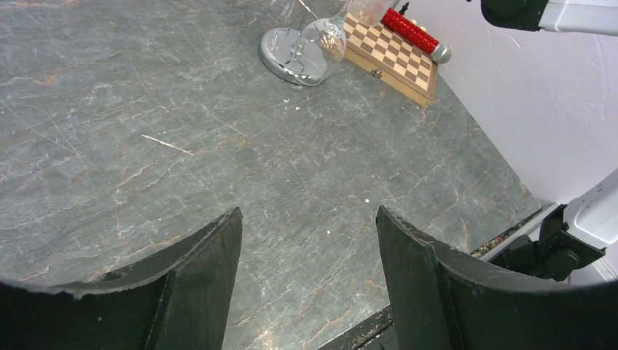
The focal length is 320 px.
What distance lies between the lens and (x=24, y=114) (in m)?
0.370

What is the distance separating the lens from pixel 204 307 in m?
0.097

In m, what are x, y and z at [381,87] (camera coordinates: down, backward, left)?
(-0.201, -0.709, -0.151)

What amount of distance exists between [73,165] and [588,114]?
92.4 centimetres

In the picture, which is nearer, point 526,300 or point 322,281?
point 526,300

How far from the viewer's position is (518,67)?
0.750 metres

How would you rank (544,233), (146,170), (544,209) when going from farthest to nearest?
(544,209), (544,233), (146,170)

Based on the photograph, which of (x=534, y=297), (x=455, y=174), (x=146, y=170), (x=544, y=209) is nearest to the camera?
(x=534, y=297)

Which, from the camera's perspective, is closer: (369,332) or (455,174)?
(369,332)

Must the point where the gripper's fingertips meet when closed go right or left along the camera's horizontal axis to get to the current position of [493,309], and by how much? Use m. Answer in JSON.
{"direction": "right", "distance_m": 0.034}

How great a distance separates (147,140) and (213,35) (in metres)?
0.265

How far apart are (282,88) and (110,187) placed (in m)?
0.323

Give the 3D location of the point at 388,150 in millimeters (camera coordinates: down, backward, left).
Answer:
(-49, -603, -141)

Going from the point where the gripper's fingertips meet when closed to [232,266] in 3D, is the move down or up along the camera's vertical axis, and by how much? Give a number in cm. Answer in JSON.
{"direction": "down", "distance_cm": 1.9}

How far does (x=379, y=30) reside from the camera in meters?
0.794

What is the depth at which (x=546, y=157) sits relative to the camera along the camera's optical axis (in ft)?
2.446

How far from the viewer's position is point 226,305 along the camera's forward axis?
0.122m

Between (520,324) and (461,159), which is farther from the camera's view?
(461,159)

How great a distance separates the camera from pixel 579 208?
44.7 centimetres

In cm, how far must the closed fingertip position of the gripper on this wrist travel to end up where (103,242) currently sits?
29.6

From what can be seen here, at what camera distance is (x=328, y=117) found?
582mm

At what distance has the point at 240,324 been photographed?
1.141 feet

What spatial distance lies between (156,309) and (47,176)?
1.256ft

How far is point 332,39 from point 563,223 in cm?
47.0

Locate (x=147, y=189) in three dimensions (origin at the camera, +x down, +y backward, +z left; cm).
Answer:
(1.6, -38.3, 20.3)

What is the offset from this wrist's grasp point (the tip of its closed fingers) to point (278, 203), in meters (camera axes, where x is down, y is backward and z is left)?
(0.019, -0.297, 0.049)

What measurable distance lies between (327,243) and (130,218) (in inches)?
9.78
